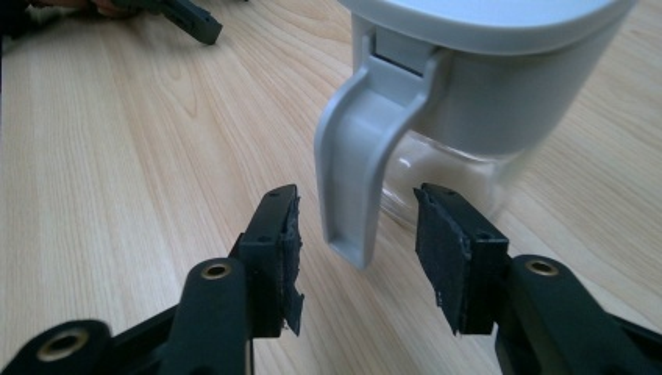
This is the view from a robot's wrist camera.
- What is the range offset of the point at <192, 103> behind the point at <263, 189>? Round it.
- 0.05 metres
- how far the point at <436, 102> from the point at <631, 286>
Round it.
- 0.13 metres
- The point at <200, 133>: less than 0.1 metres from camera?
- No
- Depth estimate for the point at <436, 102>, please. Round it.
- 0.10 metres
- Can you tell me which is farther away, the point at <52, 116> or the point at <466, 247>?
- The point at <52, 116>
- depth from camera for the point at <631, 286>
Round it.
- 0.14 metres
